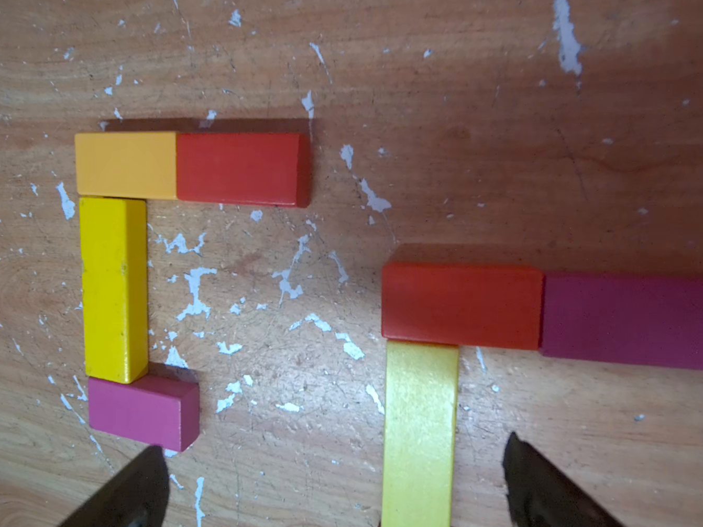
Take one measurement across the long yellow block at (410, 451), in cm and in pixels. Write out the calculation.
Real size ≈ 2.9 cm
Endpoints: (384, 451), (453, 453)
Size in pixels = √((453 - 384)² + (453 - 451)²) = 69 px
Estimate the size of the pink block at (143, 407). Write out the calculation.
Real size ≈ 6.4 cm
Endpoints: (88, 395), (198, 420)
Size in pixels = √((198 - 88)² + (420 - 395)²) = 113 px
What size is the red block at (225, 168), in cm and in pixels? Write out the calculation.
Real size ≈ 6.2 cm
Endpoints: (177, 168), (311, 170)
Size in pixels = √((311 - 177)² + (170 - 168)²) = 134 px
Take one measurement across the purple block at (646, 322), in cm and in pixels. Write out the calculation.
Real size ≈ 2.9 cm
Endpoints: (643, 364), (650, 276)
Size in pixels = √((650 - 643)² + (364 - 276)²) = 88 px
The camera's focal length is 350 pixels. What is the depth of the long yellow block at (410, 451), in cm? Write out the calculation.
Distance from the camera = focal length · real size / size in pixels = 350 · 2.9 / 69 = 14.7 cm
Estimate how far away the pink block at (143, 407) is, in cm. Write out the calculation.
Distance from the camera = focal length · real size / size in pixels = 350 · 6.4 / 113 = 19.8 cm
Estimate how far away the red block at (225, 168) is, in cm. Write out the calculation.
Distance from the camera = focal length · real size / size in pixels = 350 · 6.2 / 134 = 16.2 cm
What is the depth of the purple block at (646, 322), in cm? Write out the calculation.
Distance from the camera = focal length · real size / size in pixels = 350 · 2.9 / 88 = 11.5 cm
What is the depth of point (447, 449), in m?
0.145
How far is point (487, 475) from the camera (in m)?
0.155
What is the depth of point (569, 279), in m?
0.126
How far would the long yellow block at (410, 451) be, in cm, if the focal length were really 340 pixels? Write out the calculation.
Distance from the camera = focal length · real size / size in pixels = 340 · 2.9 / 69 = 14.3 cm
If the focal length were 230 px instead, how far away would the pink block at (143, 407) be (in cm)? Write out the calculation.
Distance from the camera = focal length · real size / size in pixels = 230 · 6.4 / 113 = 13.0 cm
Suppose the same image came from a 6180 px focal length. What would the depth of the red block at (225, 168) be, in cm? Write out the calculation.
Distance from the camera = focal length · real size / size in pixels = 6180 · 6.2 / 134 = 285.9 cm
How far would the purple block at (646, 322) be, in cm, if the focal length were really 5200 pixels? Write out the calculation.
Distance from the camera = focal length · real size / size in pixels = 5200 · 2.9 / 88 = 171.4 cm
